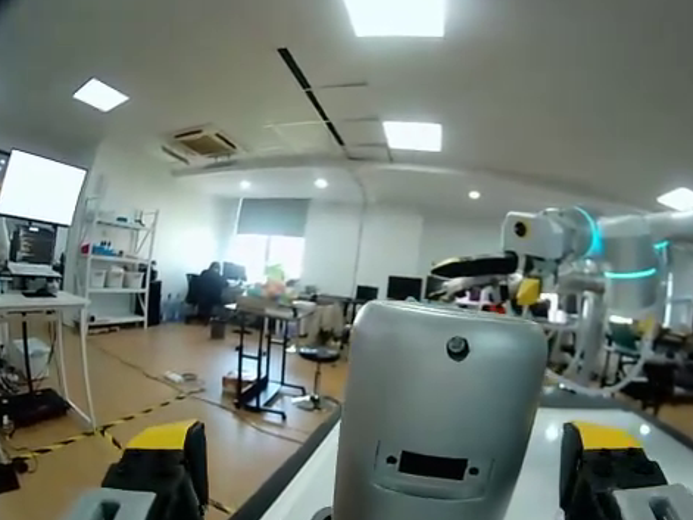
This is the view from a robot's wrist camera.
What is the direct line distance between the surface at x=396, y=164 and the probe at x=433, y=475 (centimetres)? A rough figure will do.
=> My estimate is 406 centimetres.
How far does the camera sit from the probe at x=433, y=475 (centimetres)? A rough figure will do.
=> Estimated at 7 centimetres.
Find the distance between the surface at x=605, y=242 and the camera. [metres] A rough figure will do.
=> The depth is 0.38 metres.
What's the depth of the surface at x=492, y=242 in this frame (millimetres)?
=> It's about 4692 millimetres away.
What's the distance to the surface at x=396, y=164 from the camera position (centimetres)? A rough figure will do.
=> I'd estimate 387 centimetres.
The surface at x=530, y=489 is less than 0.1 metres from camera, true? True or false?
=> false
